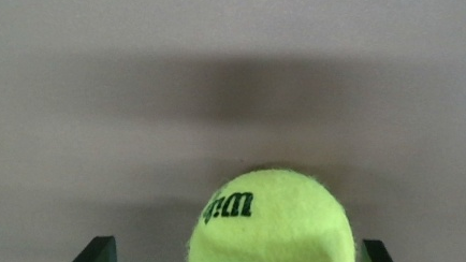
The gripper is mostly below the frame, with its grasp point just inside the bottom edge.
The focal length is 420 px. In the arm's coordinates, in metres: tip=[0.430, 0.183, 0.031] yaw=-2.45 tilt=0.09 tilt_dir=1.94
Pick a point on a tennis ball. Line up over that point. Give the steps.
Tennis ball: pixel (273, 246)
Spot straight below the gripper: (242, 249)
Offset right in the picture ≈ 0.012 m
Offset up in the picture ≈ 0.012 m
Picture right, in the arm's axes = (cos(yaw), sin(yaw)) = (cos(-2.45), sin(-2.45)) = (-0.770, -0.638)
Picture up, in the arm's axes = (-sin(yaw), cos(yaw)) = (0.638, -0.770)
Move = offset right · picture right + offset up · picture up = 0.012 · (-0.770, -0.638) + 0.012 · (0.638, -0.770) = (-0.002, -0.017) m
Goal = tip + move = (0.430, 0.183) + (-0.002, -0.017) = (0.428, 0.166) m
Length of the move = √((-0.002)² + (-0.017)²) = 0.017 m
Lined up before the move (within 0.02 m)? 0.017 < 0.02, so yes
